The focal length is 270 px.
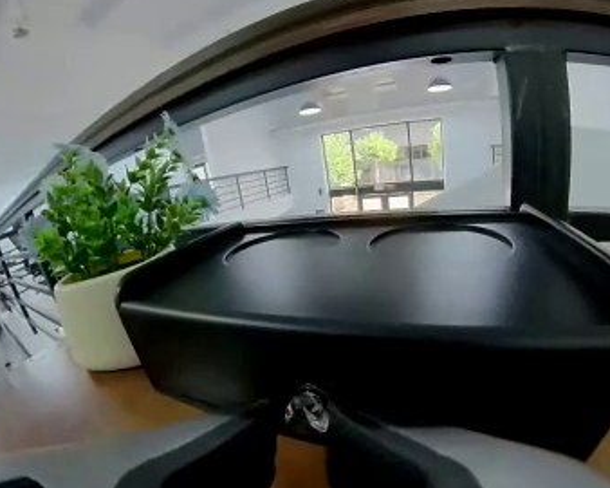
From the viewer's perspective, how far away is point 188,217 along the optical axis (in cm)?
24.8

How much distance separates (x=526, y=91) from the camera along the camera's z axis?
0.196 metres

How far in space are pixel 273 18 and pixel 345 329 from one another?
0.328 meters

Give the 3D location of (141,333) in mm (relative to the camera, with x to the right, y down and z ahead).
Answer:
(-94, 51, 136)

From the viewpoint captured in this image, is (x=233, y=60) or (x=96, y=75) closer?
(x=233, y=60)

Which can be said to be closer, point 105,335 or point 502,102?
point 105,335

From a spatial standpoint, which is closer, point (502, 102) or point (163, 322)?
point (163, 322)

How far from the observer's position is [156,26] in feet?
11.783

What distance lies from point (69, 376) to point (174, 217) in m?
0.191

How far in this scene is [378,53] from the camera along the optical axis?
0.785 feet

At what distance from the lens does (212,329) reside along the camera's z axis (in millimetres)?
118

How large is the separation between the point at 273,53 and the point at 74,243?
0.280 meters

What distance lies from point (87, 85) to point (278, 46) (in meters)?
6.137

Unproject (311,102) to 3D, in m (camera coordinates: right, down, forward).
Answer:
(0.172, -3.557, 6.412)

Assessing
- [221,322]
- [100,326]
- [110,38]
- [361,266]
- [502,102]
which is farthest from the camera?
[110,38]

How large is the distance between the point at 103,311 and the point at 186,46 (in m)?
6.073

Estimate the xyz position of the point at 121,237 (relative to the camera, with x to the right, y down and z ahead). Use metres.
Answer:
(-0.163, -0.007, 0.213)

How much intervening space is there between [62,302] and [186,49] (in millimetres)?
6137

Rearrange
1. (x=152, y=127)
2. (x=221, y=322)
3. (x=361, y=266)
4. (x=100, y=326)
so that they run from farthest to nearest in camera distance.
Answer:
(x=152, y=127)
(x=100, y=326)
(x=361, y=266)
(x=221, y=322)

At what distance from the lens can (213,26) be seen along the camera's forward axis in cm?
405.7

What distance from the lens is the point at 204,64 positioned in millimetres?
304

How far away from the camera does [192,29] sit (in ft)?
13.081

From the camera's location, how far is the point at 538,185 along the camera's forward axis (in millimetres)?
213
